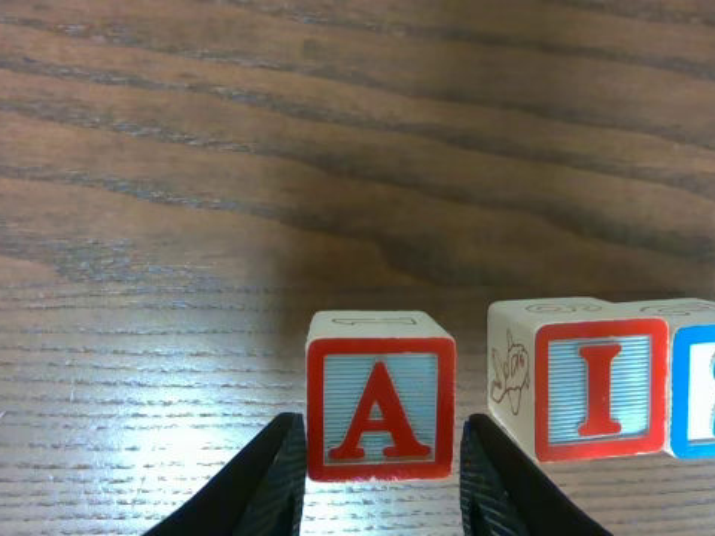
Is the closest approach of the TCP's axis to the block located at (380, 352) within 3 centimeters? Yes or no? yes
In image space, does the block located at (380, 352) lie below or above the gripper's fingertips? above
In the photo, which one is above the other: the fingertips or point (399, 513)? the fingertips
